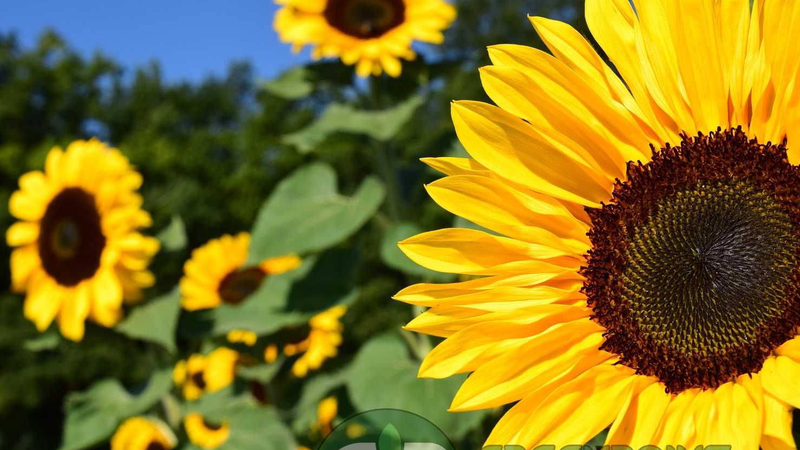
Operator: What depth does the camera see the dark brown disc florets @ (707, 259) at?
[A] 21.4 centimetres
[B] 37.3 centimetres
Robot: B
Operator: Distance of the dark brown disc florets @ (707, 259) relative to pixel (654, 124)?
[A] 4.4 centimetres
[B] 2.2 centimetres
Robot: A
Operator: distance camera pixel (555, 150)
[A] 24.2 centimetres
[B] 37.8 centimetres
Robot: B
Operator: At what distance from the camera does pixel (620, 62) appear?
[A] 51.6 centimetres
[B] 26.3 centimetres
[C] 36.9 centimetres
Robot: C
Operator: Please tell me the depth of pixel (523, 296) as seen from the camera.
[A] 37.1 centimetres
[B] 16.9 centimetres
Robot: A
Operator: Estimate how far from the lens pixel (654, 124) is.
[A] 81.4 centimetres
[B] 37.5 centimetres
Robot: B
